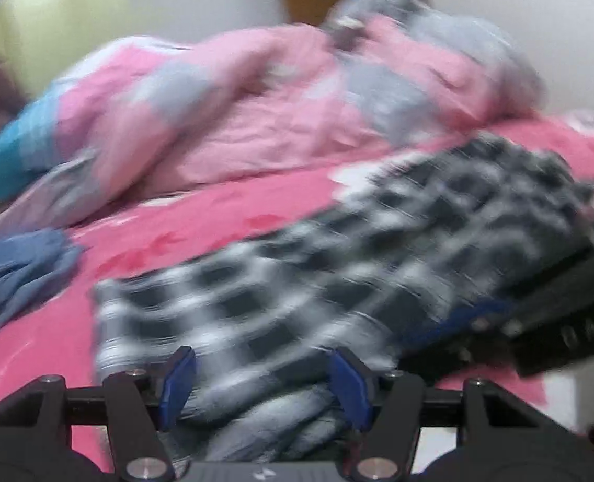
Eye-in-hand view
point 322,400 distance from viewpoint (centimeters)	16.4
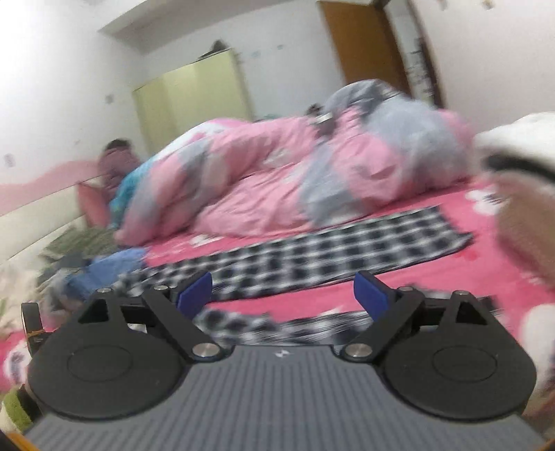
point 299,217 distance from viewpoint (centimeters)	69.8
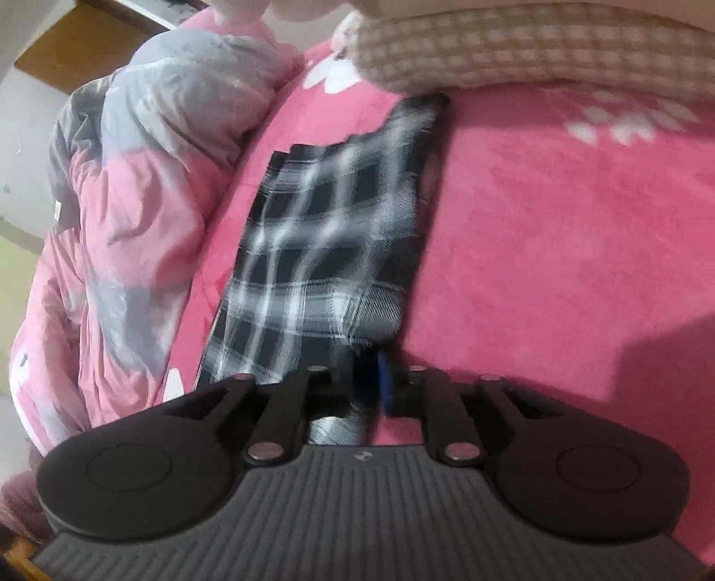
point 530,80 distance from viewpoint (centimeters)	14.5
